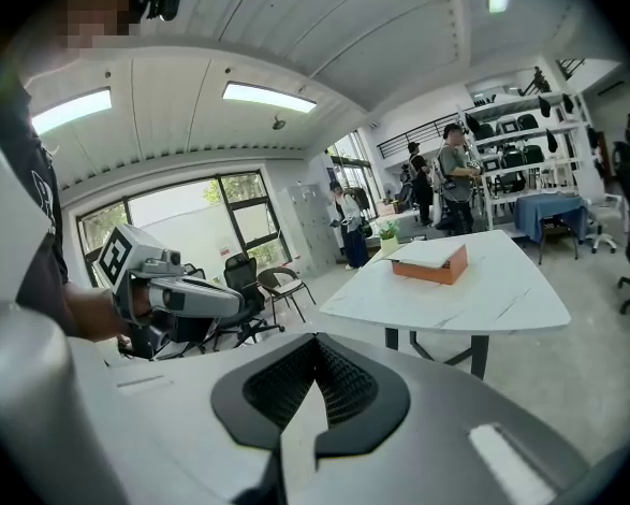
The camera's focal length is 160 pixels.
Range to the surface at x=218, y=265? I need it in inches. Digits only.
104.5
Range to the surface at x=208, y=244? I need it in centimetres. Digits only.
258.5
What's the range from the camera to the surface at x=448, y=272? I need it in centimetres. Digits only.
40.1
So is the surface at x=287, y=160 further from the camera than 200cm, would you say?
Yes.
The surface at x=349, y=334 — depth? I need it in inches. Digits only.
54.9
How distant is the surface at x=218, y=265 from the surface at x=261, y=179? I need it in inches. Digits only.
80.0
